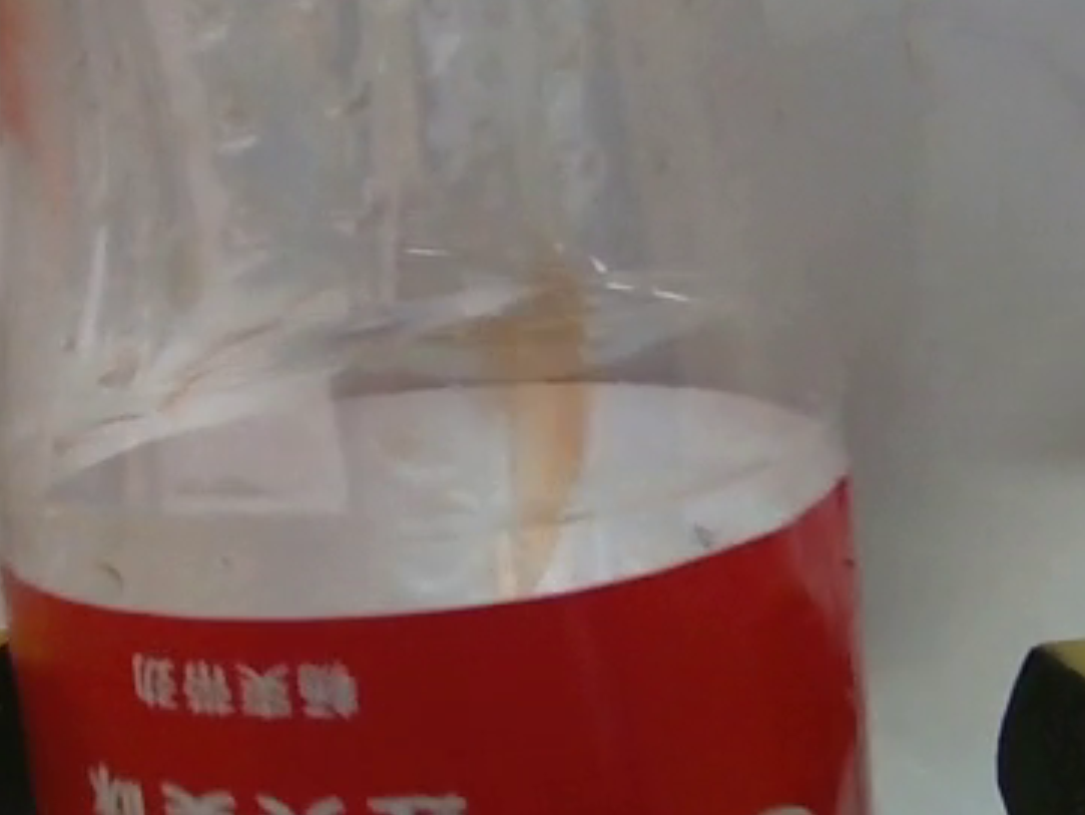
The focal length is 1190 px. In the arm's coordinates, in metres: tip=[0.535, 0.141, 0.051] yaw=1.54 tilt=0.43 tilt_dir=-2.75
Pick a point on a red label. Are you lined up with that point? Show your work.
Red label: at (458, 750)
Where the gripper would land: (527, 690)
Gap right in the picture ~ 0.002 m
Gap up in the picture ~ 0.010 m, ignoring height (the point only appears below the landing spot because of the viewpoint)
Picture right, in the arm's axes = (cos(yaw), sin(yaw)) = (cos(1.54), sin(1.54)) = (0.031, 1.000)
Picture up, in the arm's axes = (-sin(yaw), cos(yaw)) = (-1.000, 0.031)
Move = gap right * picture right + gap up * picture up = 0.002 * (0.031, 1.000) + 0.010 * (-1.000, 0.031) = (-0.010, 0.002) m
Goal = tip + move = (0.535, 0.141) + (-0.010, 0.002) = (0.525, 0.143) m
Length of the move = sqrt((-0.010)**2 + 0.002**2) = 0.010 m
Lined up (within 0.02 m)? 0.010 < 0.02, so yes
